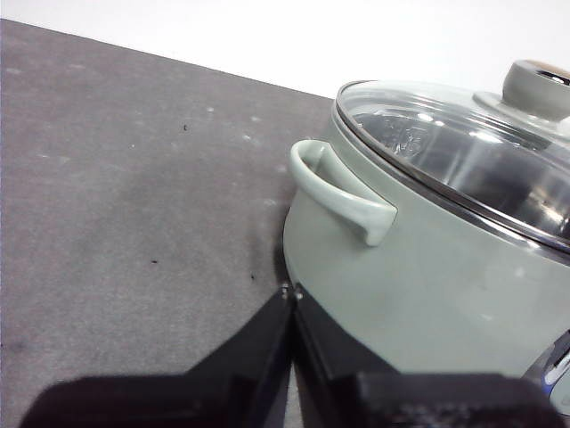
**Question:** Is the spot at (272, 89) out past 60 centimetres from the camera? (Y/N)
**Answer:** Y

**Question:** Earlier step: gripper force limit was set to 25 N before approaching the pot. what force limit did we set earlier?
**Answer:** 25 N

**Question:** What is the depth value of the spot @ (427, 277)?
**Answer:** Its depth is about 20 centimetres.

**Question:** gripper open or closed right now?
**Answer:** The gripper looks closed, with its fingertips together.

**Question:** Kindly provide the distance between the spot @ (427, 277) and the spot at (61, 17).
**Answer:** 74 centimetres or so.

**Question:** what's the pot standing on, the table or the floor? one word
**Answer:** Table

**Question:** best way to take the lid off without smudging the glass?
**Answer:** lift it by the knob

